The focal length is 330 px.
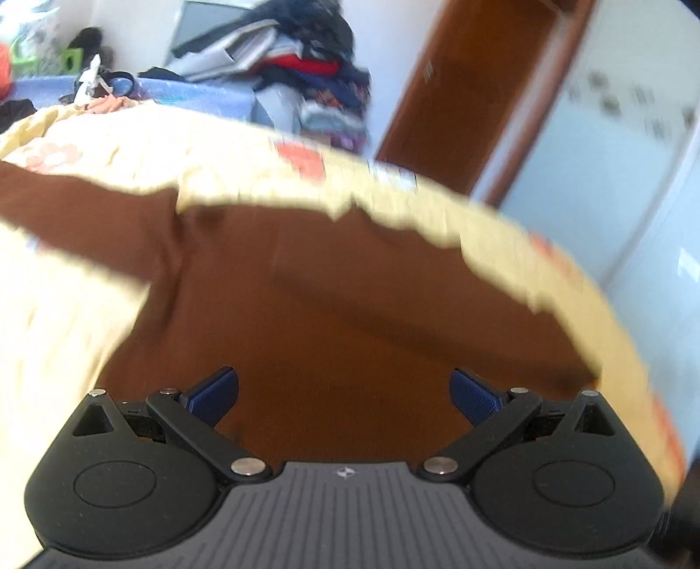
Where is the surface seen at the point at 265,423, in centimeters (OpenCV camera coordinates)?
(-4.5, 7.4, 16.9)

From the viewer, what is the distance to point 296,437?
168 millimetres

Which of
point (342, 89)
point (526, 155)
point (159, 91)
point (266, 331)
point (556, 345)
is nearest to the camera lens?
point (266, 331)

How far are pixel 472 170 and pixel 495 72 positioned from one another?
812mm

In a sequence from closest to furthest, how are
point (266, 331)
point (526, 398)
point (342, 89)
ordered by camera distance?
point (526, 398)
point (266, 331)
point (342, 89)

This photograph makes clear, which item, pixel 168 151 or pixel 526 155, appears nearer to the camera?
pixel 168 151

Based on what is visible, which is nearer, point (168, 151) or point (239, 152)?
point (168, 151)

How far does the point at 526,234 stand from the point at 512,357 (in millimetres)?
500

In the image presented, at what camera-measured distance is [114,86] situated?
62.0 cm

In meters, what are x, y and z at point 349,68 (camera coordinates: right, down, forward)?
(0.019, -1.300, 1.595)

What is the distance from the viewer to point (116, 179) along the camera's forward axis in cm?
28.6

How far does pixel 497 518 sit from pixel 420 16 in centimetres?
242.6

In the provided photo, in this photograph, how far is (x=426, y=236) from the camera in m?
0.426

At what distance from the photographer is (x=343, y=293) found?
0.903 feet

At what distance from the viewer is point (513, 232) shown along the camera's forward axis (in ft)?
2.075

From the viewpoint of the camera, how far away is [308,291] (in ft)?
0.860

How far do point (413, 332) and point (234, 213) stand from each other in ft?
0.674

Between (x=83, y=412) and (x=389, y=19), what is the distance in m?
2.356

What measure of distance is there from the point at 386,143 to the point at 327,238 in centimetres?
205.3

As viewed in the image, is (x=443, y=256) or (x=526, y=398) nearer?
(x=526, y=398)

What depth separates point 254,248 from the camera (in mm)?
279

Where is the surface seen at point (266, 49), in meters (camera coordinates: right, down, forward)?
(-0.410, -1.235, 1.300)

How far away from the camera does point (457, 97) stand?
6.280 feet
